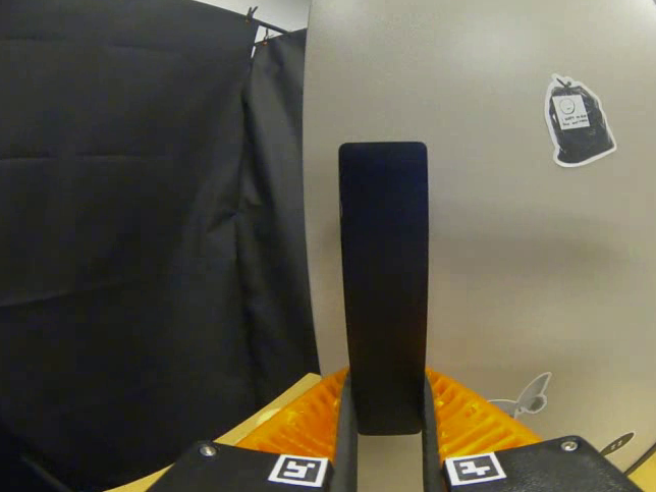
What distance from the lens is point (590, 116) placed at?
0.123 metres

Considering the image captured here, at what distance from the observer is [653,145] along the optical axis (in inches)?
4.35

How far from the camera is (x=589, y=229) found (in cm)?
13.6

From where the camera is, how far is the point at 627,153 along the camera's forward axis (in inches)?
4.65

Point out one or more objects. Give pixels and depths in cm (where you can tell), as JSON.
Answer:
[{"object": "handle", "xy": [383, 288], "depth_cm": 12.5}, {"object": "door", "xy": [528, 187]}]
